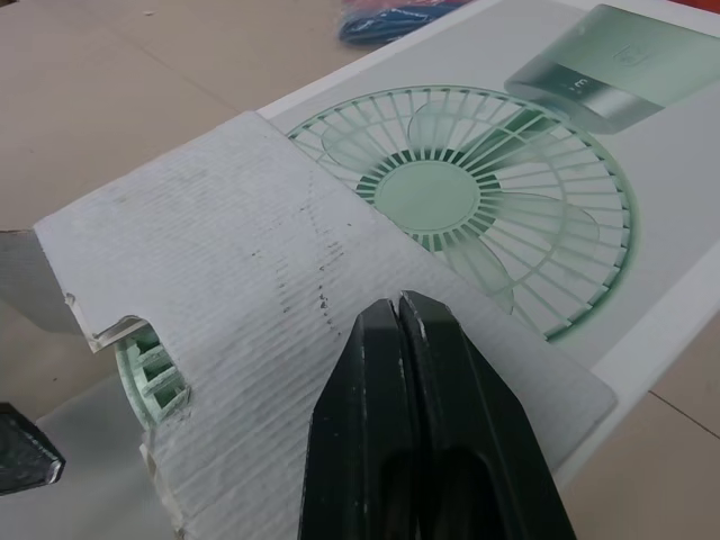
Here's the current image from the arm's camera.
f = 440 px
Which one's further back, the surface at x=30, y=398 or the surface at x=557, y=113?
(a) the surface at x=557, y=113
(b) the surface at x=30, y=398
(b)

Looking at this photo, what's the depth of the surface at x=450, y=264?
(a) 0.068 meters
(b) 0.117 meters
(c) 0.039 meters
(b)

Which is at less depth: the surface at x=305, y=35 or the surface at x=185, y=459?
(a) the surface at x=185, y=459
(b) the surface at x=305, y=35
(a)

